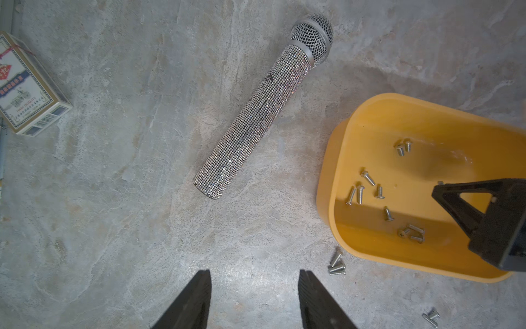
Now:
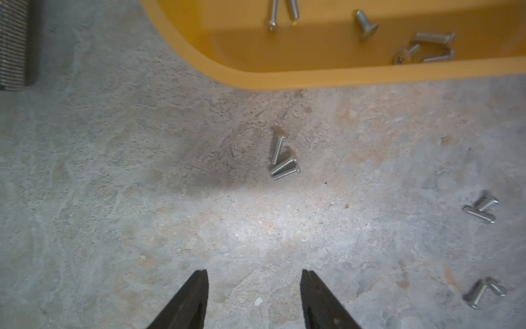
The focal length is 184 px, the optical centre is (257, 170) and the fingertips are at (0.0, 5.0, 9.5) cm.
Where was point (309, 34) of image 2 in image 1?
[363, 210]
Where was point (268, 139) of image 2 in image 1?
[331, 252]
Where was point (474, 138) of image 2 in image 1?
[430, 277]
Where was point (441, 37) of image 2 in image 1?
[419, 229]
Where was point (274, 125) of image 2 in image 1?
[336, 245]
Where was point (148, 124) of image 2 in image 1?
[271, 227]
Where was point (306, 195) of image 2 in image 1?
[344, 287]
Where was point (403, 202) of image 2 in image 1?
[393, 304]
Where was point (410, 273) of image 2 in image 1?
out of view
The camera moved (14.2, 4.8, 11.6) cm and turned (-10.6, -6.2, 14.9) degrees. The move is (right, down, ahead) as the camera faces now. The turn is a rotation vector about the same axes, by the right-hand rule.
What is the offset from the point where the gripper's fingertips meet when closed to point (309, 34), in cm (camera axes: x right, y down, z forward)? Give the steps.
In image 1: (363, 210)
Lens distortion: small, but non-square pixels can throw off triangulation
Depth by eye ≈ 12.3 cm
Right of the camera ≈ 3.5 cm
Down from the camera ≈ -8.5 cm
Offset = (right, down, depth) - fingertips = (3.5, -8.5, 12.3) - (0.0, 5.0, 9.5) = (3.5, -13.5, 2.8) cm
Is that point where the fingertips would close? no
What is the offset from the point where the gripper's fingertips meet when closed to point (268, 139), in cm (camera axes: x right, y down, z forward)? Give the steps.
In image 1: (331, 252)
Lens distortion: small
Without the rotation = (331, 252) rotated by (10.6, 6.2, -14.9) degrees = (365, 194)
Parallax in x = 365 - 268 = 97 px
Pixels from centre = 365 - 257 = 108 px
Depth = (focal length × move right - pixels from centre × move ahead) / parallax = (184 × 14.2 - 108 × 11.6) / 97 = (2612.8 - 1252.8) / 97 = 1360 / 97 = 14.0 cm
Right of the camera ≈ 0.9 cm
Down from the camera ≈ -2.2 cm
Offset = (right, down, depth) - fingertips = (0.9, -2.2, 14.0) - (0.0, 5.0, 9.5) = (0.9, -7.2, 4.5) cm
Is that point where the fingertips would close? no
